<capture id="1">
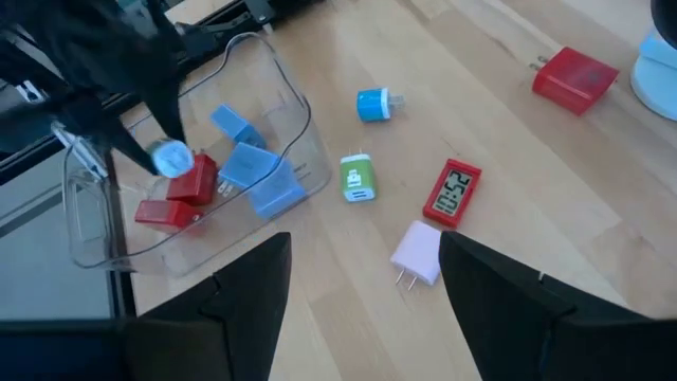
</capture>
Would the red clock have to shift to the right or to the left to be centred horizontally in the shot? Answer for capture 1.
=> left
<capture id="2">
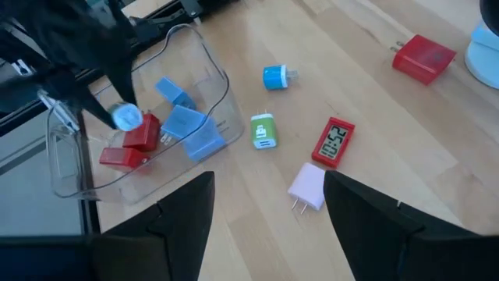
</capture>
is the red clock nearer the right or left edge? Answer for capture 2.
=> right
